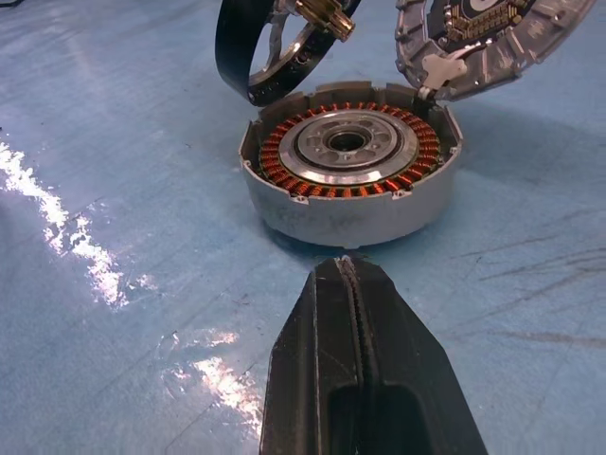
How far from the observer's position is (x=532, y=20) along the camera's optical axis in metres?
0.142

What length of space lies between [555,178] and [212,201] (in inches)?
6.47

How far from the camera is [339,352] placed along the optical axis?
6.5 centimetres

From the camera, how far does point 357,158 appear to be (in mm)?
154

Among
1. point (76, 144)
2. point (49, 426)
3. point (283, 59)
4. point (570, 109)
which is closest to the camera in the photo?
point (49, 426)

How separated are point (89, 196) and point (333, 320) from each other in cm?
18.7

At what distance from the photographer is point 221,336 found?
135 millimetres

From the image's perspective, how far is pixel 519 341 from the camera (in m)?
0.121

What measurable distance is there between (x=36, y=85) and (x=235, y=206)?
11.48 inches

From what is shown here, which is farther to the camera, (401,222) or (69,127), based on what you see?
(69,127)

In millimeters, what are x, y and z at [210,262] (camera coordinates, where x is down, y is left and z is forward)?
(15, 38, 160)

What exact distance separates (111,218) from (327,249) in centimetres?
11.4

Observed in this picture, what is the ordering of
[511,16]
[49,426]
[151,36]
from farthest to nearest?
[151,36], [511,16], [49,426]

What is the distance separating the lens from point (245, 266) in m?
0.156

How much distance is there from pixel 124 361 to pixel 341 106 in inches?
5.96

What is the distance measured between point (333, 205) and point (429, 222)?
43 mm

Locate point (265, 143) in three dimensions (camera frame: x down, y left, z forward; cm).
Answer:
(-3.9, 1.6, 17.3)

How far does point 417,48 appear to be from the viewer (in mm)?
183

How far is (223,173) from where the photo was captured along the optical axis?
0.677ft

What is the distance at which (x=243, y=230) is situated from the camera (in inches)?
6.76

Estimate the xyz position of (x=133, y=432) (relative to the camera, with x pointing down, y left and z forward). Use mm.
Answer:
(64, 52, 116)

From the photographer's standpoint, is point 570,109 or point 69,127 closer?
point 570,109
